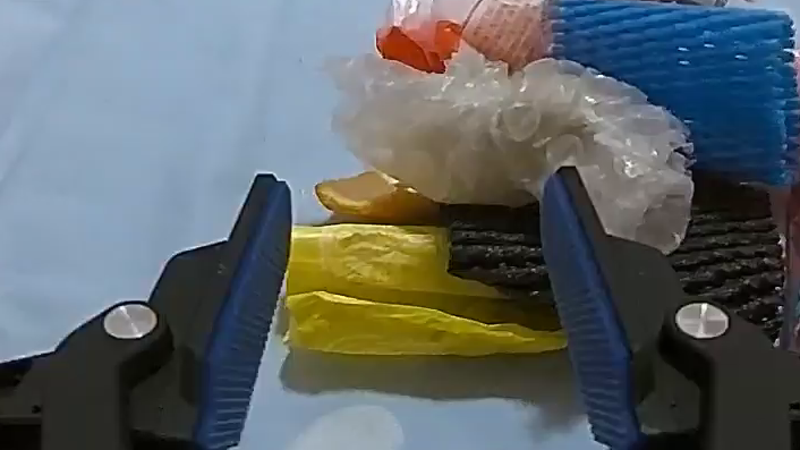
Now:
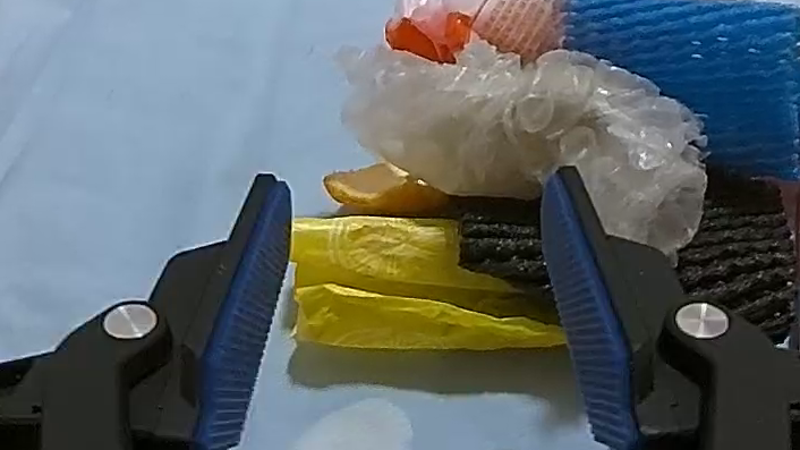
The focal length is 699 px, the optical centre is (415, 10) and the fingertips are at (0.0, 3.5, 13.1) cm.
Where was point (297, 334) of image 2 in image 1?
[289, 340]
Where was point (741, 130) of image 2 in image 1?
[729, 136]
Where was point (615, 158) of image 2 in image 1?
[601, 166]
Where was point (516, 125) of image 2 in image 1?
[502, 133]
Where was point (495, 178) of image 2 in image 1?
[484, 186]
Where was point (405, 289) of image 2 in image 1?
[395, 296]
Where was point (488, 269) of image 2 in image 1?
[477, 275]
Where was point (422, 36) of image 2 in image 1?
[411, 44]
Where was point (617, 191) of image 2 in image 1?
[603, 198]
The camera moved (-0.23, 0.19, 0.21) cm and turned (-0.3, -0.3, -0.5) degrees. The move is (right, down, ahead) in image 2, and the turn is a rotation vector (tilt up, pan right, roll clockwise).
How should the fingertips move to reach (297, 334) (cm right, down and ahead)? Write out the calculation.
Match in image 1: (289, 340)
Lens distortion: too large to triangulate
Depth ≈ 16.5 cm
Right of the camera ≈ -3.0 cm
Down from the camera ≈ 8.4 cm
Offset = (right, down, depth) - fingertips = (-3.0, 8.4, 16.5) - (0.0, 3.5, 13.1) = (-3.0, 4.9, 3.4) cm
Would closing now pinch that exact spot? no
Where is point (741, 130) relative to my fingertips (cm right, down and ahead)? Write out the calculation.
Match in image 1: (729, 136)
Lens distortion: too large to triangulate
Depth ≈ 18.3 cm
Right of the camera ≈ 9.4 cm
Down from the camera ≈ 3.5 cm
Offset = (right, down, depth) - fingertips = (9.4, 3.5, 18.3) - (0.0, 3.5, 13.1) = (9.4, 0.0, 5.2) cm
Would closing now pinch that exact spot? no
